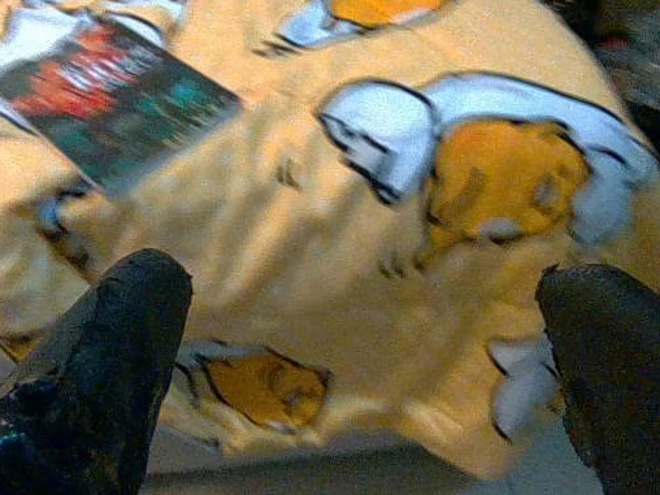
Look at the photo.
> Can you see whether the point at (x=560, y=224) or the point at (x=78, y=189) is farther from the camera?
point at (x=560, y=224)
> Now find how far the point at (x=266, y=352) is from the point at (x=359, y=307). Measure in inches. Number only.
4.3
> does the camera sit more than 30 inches from the point at (x=146, y=87)
(yes/no)
No
